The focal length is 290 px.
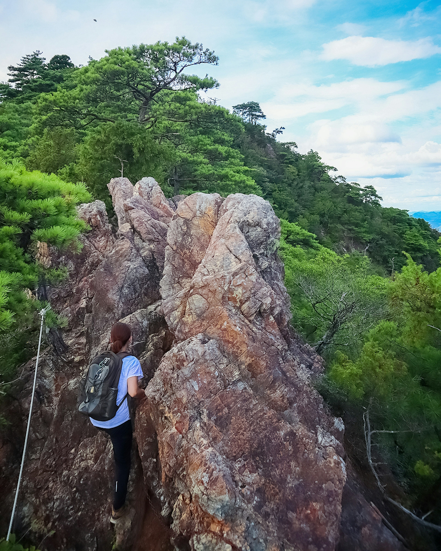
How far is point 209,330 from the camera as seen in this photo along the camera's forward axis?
5.35 m

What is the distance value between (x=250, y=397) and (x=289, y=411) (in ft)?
2.33

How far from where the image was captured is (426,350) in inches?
214

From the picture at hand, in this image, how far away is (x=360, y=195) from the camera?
4094 cm

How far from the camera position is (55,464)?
5102 millimetres

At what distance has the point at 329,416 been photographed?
5293mm

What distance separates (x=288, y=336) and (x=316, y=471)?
8.43 feet

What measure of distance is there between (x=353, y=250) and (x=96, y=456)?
3084cm

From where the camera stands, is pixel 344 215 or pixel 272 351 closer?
pixel 272 351

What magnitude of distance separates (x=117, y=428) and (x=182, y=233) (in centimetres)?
445

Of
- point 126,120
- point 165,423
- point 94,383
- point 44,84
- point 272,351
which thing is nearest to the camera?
point 94,383

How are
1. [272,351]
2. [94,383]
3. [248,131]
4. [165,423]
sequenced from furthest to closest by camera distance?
[248,131], [272,351], [165,423], [94,383]

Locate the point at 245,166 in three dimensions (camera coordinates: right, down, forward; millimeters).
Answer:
(1775, -7669, 20766)

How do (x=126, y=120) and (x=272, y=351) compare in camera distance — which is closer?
(x=272, y=351)

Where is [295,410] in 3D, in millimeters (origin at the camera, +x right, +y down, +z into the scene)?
(1250, 2248, 4898)

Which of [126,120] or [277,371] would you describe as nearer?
[277,371]

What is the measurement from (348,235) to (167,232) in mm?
31463

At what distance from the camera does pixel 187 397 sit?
4.49 metres

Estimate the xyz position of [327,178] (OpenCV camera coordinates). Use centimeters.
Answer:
(1512, -1376, 4169)

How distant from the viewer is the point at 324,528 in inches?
148

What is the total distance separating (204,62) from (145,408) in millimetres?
18156

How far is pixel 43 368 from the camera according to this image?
20.7ft

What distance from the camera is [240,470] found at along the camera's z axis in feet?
13.3
